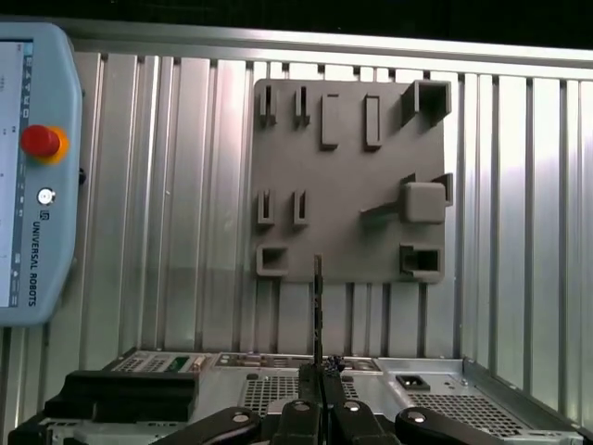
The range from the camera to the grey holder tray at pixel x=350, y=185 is 39 centimeters.
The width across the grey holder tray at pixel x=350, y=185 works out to 20 centimeters.
